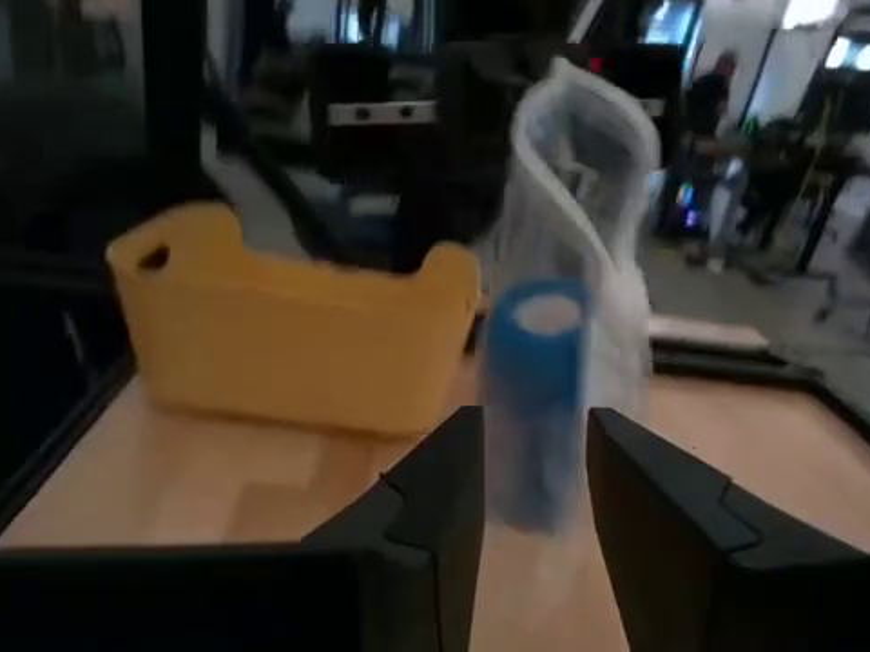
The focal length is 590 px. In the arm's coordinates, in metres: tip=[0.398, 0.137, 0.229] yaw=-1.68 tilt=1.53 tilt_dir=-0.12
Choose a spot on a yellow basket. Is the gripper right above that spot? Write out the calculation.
Yellow basket: pixel (303, 343)
Where the gripper would land: below the image
Gap right in the image ≈ -0.117 m
Gap up in the image ≈ 0.286 m
Image right, in the arm's axes = (cos(yaw), sin(yaw)) = (cos(-1.68), sin(-1.68)) = (-0.109, -0.994)
Image up, in the arm's axes = (-sin(yaw), cos(yaw)) = (0.994, -0.109)
Move = gap right × image right + gap up × image up = -0.117 × (-0.109, -0.994) + 0.286 × (0.994, -0.109) = (0.297, 0.085) m
Target = tip + move = (0.398, 0.137) + (0.297, 0.085) = (0.695, 0.222) m
Length of the move = √(0.297² + 0.085²) = 0.309 m
Lined up (within 0.02 m)? 0.309 ≥ 0.02, so no
